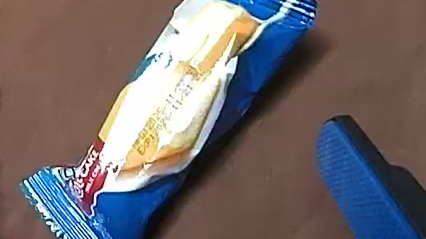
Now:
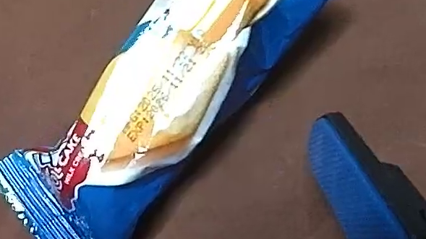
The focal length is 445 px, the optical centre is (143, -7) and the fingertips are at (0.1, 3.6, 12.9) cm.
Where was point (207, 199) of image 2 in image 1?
[206, 204]
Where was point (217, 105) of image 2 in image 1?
[211, 123]
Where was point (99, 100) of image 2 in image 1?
[113, 121]
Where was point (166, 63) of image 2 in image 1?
[169, 89]
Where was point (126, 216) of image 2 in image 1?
[137, 218]
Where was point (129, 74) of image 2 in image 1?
[137, 98]
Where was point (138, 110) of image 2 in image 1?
[145, 128]
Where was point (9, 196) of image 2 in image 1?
[38, 207]
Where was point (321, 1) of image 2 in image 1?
[300, 32]
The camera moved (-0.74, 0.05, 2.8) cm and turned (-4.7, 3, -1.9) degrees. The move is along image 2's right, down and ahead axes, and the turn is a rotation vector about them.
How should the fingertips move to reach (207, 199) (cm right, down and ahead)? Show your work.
Same point in image 1: (206, 204)
Lens distortion: too large to triangulate
Depth by eye ≈ 13.6 cm
Right of the camera ≈ 2.1 cm
Down from the camera ≈ 6.9 cm
Offset = (right, down, depth) - fingertips = (2.1, 6.9, 13.6) - (0.1, 3.6, 12.9) = (2.0, 3.3, 0.7) cm
Would closing now pinch that exact spot? no
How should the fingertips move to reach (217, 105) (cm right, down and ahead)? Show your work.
Same point in image 1: (211, 123)
Lens distortion: small
With the camera's turn undone = (211, 123) rotated by (4.7, -3, 1.9) degrees = (183, 85)
Parallax in x = 183 - 217 = -34 px
Pixels from centre = 183 - 143 = 40 px
Depth = (focal length * move right - pixels from centre * move ahead) / parallax = (445 * (-0.74) - 40 * 2.8) / (-34) = (-329.3 - 112) / (-34) = -441.3 / (-34) = 13.0 cm
Right of the camera = (x - centre x) * depth / focal length = (217 - 143) * 13.0 / 445 = 2.2 cm
Down from the camera = (y - centre y) * depth / focal length = (105 - (-7)) * 13.0 / 445 = 3.3 cm
Offset = (right, down, depth) - fingertips = (2.2, 3.3, 13.0) - (0.1, 3.6, 12.9) = (2.1, -0.3, 0.1) cm
Would closing now pinch that exact spot? maybe
